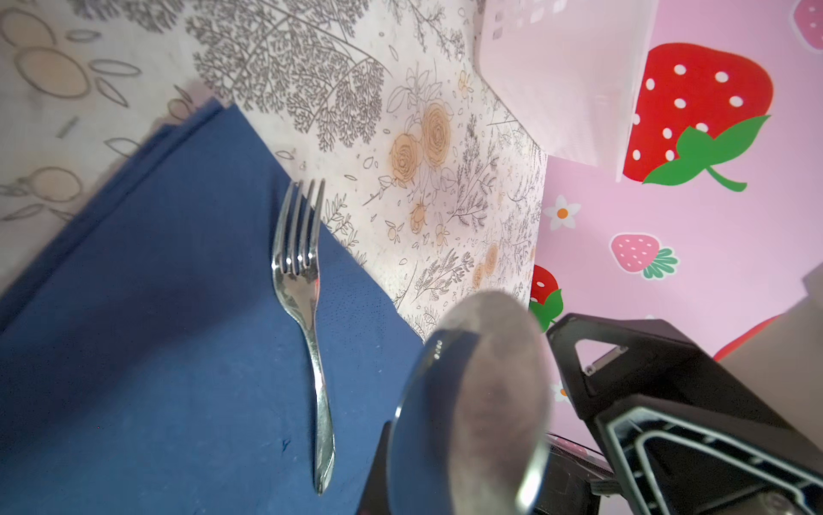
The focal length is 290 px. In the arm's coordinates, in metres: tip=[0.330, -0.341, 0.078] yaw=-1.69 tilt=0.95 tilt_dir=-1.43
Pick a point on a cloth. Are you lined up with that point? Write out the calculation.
Cloth: at (158, 395)
Going straight down, the gripper lands at: (284, 368)
Error right in the image: about -0.044 m
Error up in the image: about 0.013 m, ignoring height (the point only appears below the landing spot because of the viewpoint)
Image right, in the arm's axes = (cos(yaw), sin(yaw)) = (cos(-1.69), sin(-1.69)) = (-0.119, -0.993)
Image up, in the arm's axes = (-sin(yaw), cos(yaw)) = (0.993, -0.119)
Move = error right * image right + error up * image up = -0.044 * (-0.119, -0.993) + 0.013 * (0.993, -0.119) = (0.018, 0.042) m
Goal = tip + move = (0.330, -0.341) + (0.018, 0.042) = (0.348, -0.299) m
Distance to move = sqrt(0.018^2 + 0.042^2) = 0.046 m
Lined up (within 0.02 m)? 0.046 >= 0.02, so no
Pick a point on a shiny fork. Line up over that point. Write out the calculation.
Shiny fork: at (295, 269)
Going straight down, the gripper lands at: (284, 368)
Error right in the image: about 0.009 m
Error up in the image: about 0.042 m
Image right, in the arm's axes = (cos(yaw), sin(yaw)) = (cos(-1.69), sin(-1.69)) = (-0.119, -0.993)
Image up, in the arm's axes = (-sin(yaw), cos(yaw)) = (0.993, -0.119)
Move = error right * image right + error up * image up = 0.009 * (-0.119, -0.993) + 0.042 * (0.993, -0.119) = (0.041, -0.014) m
Goal = tip + move = (0.330, -0.341) + (0.041, -0.014) = (0.371, -0.355) m
Distance to move = sqrt(0.041^2 + (-0.014)^2) = 0.043 m
Already lined up (within 0.02 m)? 0.043 >= 0.02, so no
